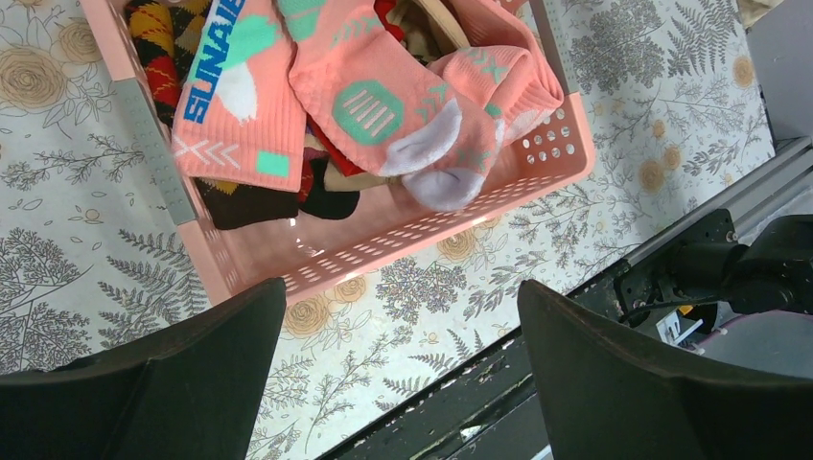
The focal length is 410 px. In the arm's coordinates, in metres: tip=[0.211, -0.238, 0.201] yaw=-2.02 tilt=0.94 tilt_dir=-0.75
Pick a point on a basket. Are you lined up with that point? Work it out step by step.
Basket: pixel (306, 249)
Where the gripper would land if lowered vertically: (328, 264)
Offset right in the image ≈ -0.007 m
Offset up in the image ≈ 0.009 m
Image right, in the arm's axes = (cos(yaw), sin(yaw)) = (cos(-2.02), sin(-2.02)) = (-0.434, -0.901)
Image up, in the arm's axes = (-sin(yaw), cos(yaw)) = (0.901, -0.434)
Move = offset right × image right + offset up × image up = -0.007 × (-0.434, -0.901) + 0.009 × (0.901, -0.434) = (0.011, 0.002) m
Target = tip + move = (0.211, -0.238) + (0.011, 0.002) = (0.222, -0.236) m
Length of the move = √(0.011² + 0.002²) = 0.011 m
Lined up (within 0.02 m)? 0.011 < 0.02, so yes
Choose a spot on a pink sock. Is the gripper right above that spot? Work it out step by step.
Pink sock: pixel (238, 139)
Where the gripper would land if lowered vertically: (328, 264)
Offset right in the image ≈ -0.057 m
Offset up in the image ≈ 0.080 m
Image right, in the arm's axes = (cos(yaw), sin(yaw)) = (cos(-2.02), sin(-2.02)) = (-0.434, -0.901)
Image up, in the arm's axes = (-sin(yaw), cos(yaw)) = (0.901, -0.434)
Move = offset right × image right + offset up × image up = -0.057 × (-0.434, -0.901) + 0.080 × (0.901, -0.434) = (0.097, 0.017) m
Target = tip + move = (0.211, -0.238) + (0.097, 0.017) = (0.308, -0.221) m
Length of the move = √(0.097² + 0.017²) = 0.098 m
Lined up (within 0.02 m)? 0.098 ≥ 0.02, so no
